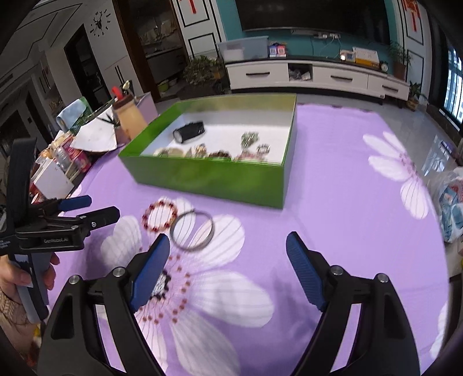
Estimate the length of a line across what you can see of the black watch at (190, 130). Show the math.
True size ≈ 7.5 cm
Opposite edges: (173, 139), (203, 125)
Size in the image = sqrt((203 - 173)^2 + (139 - 125)^2) = 33 px
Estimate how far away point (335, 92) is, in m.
1.37
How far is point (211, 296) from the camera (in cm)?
16.3
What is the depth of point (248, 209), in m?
0.23
